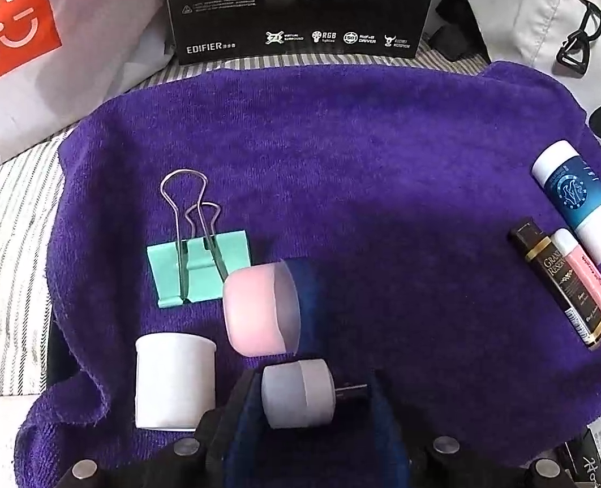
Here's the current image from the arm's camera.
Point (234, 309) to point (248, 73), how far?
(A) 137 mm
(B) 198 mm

(A) 137 mm

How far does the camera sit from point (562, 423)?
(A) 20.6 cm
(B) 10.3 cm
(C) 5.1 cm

(B) 10.3 cm

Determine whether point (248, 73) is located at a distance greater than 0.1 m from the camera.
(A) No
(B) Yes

(B) Yes

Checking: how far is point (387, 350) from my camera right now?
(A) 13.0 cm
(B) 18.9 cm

(A) 13.0 cm

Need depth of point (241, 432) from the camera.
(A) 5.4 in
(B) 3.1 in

(B) 3.1 in

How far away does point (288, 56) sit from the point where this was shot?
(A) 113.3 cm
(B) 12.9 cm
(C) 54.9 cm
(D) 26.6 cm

(D) 26.6 cm

